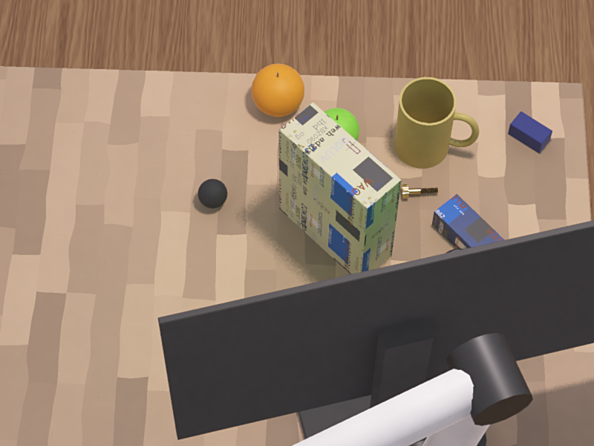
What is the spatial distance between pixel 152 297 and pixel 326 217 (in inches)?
9.99

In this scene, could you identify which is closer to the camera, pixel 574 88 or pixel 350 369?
pixel 350 369

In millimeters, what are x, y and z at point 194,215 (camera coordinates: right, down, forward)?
(-137, -9, 2191)

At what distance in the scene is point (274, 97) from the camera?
2.214m

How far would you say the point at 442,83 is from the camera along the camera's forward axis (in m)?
2.162

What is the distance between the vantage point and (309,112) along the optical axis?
6.660 feet

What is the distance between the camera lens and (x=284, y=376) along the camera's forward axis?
186.0cm

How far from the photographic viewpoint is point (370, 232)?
2.035 metres

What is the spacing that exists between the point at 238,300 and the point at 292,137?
0.391 metres

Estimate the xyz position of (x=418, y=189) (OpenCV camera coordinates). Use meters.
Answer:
(0.164, -0.045, 2.198)

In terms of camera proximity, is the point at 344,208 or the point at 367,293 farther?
the point at 344,208

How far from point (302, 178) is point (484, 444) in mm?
402

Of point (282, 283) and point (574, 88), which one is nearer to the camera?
point (282, 283)

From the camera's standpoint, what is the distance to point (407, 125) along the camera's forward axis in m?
2.151

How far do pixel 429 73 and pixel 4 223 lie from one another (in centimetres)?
141.8

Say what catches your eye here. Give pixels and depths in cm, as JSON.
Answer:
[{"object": "bolt", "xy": [416, 190], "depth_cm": 219.7}, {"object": "block", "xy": [530, 132], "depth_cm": 222.5}]

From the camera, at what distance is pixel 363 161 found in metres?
1.997

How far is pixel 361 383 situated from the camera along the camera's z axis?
193.8cm
